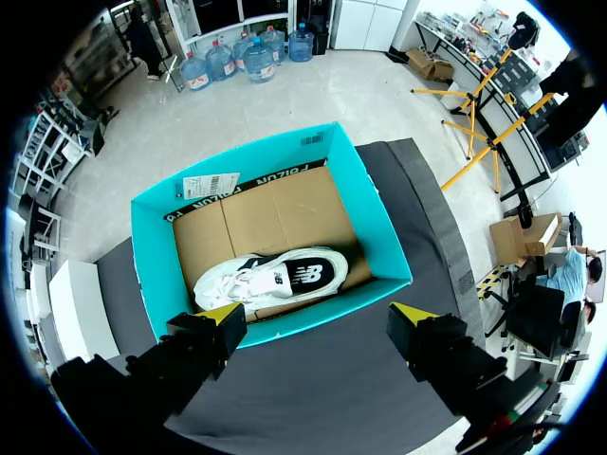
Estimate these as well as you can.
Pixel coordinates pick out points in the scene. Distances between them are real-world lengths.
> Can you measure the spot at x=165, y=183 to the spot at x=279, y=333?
It comes to 11.8 inches.
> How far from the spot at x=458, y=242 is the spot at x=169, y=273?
I get 27.4 inches.
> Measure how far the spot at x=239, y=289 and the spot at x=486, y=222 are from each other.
Somewhere around 77.9 inches.
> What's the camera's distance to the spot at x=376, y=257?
Looks like 13.8 inches.
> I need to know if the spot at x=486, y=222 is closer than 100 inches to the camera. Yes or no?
Yes
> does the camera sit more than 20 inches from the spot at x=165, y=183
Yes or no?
No
